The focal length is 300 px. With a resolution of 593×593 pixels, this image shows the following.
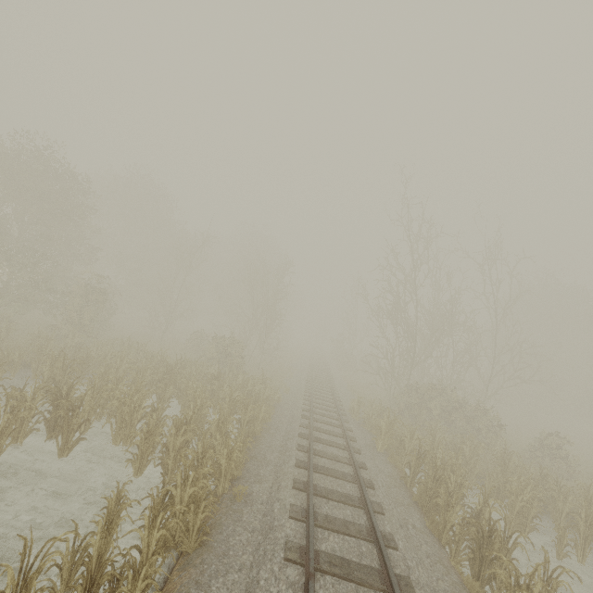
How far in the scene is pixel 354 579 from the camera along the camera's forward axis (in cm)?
540

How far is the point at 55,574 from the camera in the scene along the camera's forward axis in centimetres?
521

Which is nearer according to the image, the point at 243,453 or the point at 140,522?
the point at 140,522

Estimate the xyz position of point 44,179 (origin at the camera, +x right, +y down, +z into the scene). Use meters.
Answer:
(-15.51, -7.20, 18.22)

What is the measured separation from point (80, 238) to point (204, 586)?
2347 centimetres

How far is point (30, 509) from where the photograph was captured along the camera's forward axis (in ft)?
20.9

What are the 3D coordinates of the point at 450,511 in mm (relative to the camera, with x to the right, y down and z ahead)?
(4014, 5605, 7715)

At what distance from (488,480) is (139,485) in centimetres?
1252

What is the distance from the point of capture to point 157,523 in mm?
5000

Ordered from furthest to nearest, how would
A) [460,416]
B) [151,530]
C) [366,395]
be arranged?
[366,395] > [460,416] > [151,530]

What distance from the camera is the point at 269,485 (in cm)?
810

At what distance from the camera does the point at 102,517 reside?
6012 millimetres

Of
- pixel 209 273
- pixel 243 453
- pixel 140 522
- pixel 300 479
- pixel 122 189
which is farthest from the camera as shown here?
pixel 209 273

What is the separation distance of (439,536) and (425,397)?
12.0 meters

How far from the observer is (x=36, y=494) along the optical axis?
6805 millimetres

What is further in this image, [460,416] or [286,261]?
[286,261]

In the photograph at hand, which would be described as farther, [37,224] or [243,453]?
[37,224]

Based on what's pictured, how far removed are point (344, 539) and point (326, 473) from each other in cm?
269

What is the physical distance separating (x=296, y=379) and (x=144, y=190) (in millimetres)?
25566

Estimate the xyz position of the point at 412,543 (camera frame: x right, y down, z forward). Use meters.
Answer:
(2.81, 5.97, 7.16)
